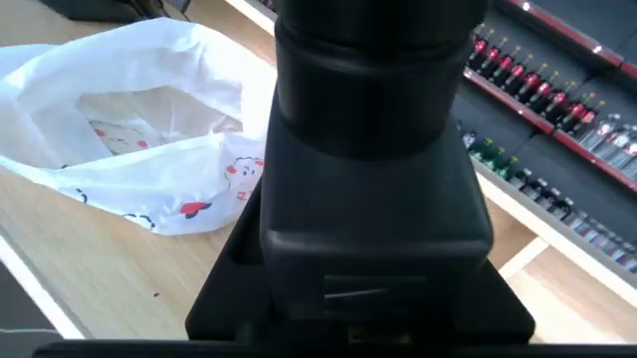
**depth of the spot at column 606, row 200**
150.3 centimeters

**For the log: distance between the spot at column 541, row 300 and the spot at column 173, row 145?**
58.2 centimeters

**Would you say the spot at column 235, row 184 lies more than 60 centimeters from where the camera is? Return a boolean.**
false

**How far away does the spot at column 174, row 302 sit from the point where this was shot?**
26.3 centimeters

